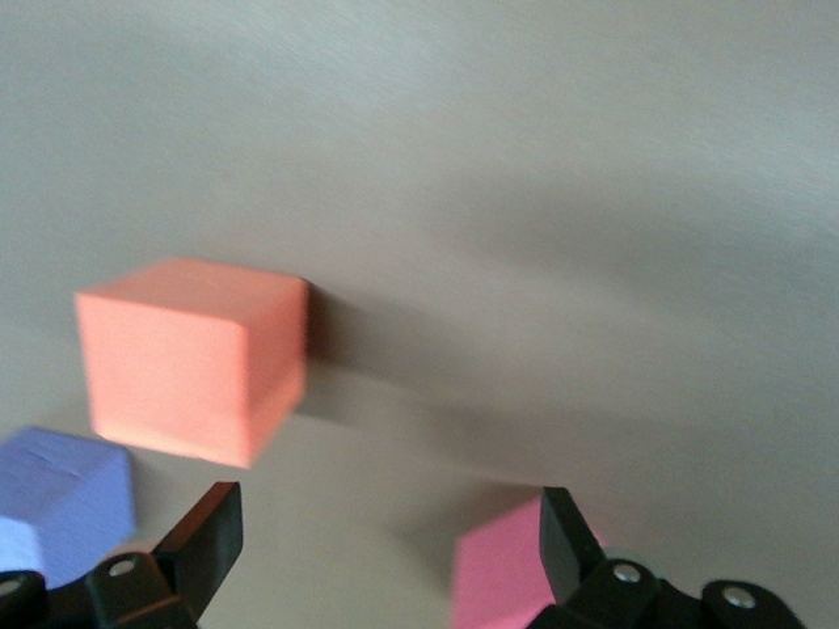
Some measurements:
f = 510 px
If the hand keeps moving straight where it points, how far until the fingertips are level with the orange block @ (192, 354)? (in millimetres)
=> 16 millimetres
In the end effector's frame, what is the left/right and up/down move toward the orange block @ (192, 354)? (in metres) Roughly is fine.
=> 0.07 metres left, 0.05 metres up
